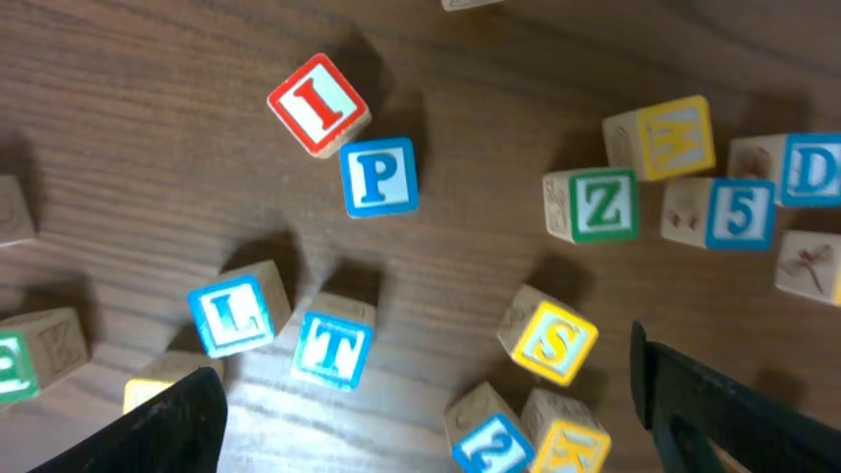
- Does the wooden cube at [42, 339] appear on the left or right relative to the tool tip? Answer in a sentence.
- The side of the gripper that the wooden cube at [42, 339] is on is the left.
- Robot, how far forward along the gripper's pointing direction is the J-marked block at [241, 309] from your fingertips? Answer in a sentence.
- The forward distance from the fingertips along the gripper's pointing direction to the J-marked block at [241, 309] is 0.076 metres.
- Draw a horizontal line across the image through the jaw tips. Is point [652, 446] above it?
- No.
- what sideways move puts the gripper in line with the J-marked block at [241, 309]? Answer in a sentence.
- To line the gripper up with the J-marked block at [241, 309], it needs to move 0.074 metres left.
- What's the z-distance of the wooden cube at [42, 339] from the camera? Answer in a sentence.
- Looking through the camera, the wooden cube at [42, 339] is about 0.185 metres away.
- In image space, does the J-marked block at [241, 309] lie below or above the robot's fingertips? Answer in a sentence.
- The J-marked block at [241, 309] appears above the robot's fingertips in the image.
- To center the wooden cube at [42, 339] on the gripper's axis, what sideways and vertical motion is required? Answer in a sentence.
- Aligning the claw with the wooden cube at [42, 339] in the gripper's frame takes 0.164 metres left and 0.048 metres down.
